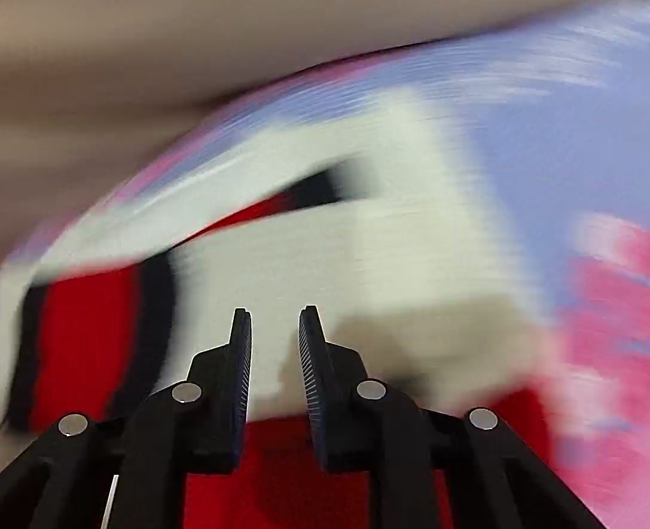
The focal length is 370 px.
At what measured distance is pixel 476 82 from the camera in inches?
10.16

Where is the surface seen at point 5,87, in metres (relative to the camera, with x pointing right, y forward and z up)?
(-0.308, 0.230, 0.170)

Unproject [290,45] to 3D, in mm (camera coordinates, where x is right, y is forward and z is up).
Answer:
(-25, 292, 196)

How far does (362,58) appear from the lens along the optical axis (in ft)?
1.07

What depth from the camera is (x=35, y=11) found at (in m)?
0.18

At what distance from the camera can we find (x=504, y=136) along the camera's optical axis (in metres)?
0.23

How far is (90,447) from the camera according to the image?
0.06 m

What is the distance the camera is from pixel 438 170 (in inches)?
9.27

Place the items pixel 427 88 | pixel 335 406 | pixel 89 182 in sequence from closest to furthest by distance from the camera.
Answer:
pixel 335 406, pixel 427 88, pixel 89 182

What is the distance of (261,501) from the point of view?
158 mm

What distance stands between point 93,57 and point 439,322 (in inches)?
13.30

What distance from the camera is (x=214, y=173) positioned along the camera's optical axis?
30.5cm

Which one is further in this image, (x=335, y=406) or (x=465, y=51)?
(x=465, y=51)

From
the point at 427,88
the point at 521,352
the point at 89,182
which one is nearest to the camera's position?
the point at 521,352

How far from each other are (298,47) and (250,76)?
5.9 cm

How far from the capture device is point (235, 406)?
0.08 metres

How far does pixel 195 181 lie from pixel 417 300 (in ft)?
0.72

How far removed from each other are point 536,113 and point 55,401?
0.42m

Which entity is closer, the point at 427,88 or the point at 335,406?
the point at 335,406

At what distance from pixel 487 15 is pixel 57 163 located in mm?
519

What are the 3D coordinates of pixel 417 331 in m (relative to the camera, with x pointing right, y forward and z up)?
(0.049, 0.187, -0.035)

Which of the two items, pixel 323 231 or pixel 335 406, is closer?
pixel 335 406

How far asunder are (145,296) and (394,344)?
16.5 cm
